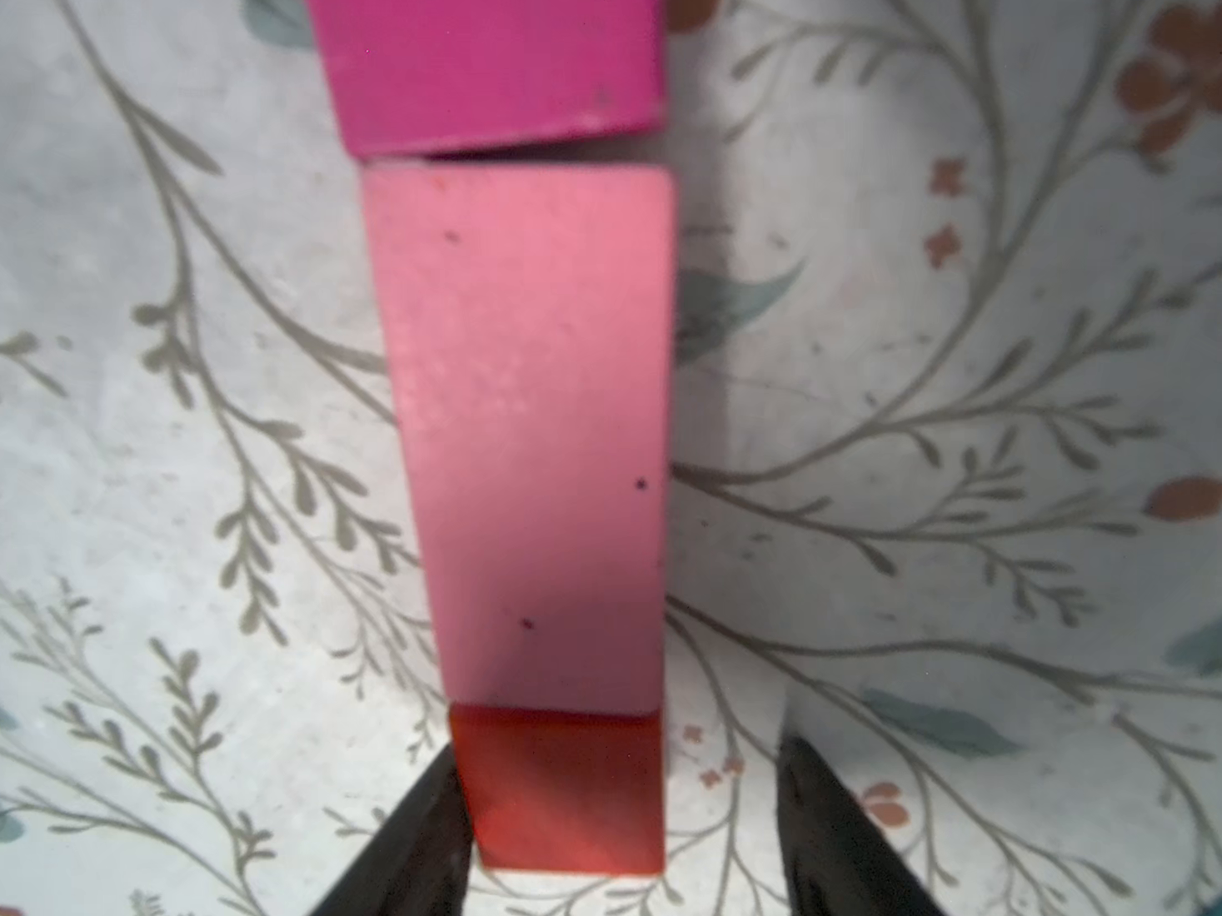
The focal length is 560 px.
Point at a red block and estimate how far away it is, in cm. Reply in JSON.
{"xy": [560, 776], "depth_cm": 7.8}
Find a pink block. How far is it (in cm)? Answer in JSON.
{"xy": [537, 547], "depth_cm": 6.2}
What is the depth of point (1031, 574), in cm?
7.7
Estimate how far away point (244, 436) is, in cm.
7.7
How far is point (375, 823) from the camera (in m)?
0.11
